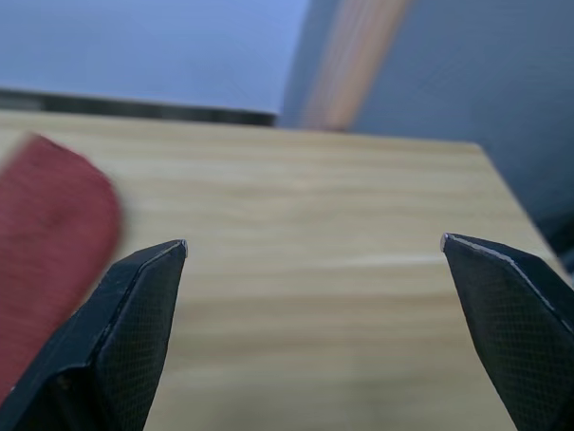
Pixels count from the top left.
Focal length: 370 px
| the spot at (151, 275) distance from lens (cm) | 7.8 |
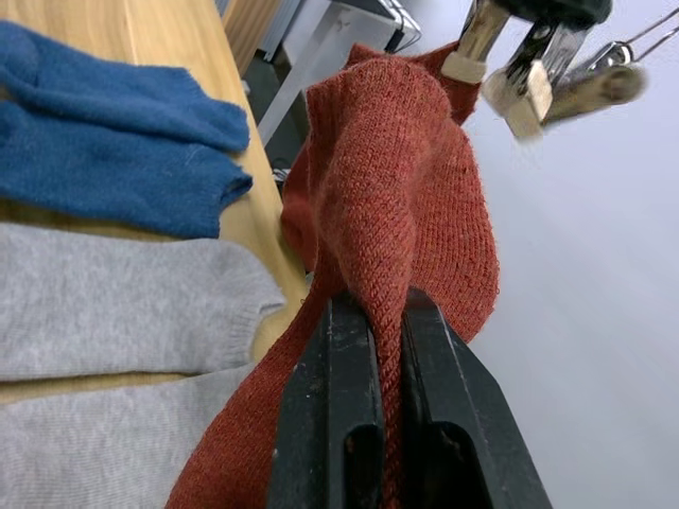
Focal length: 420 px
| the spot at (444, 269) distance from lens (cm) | 11.1 |
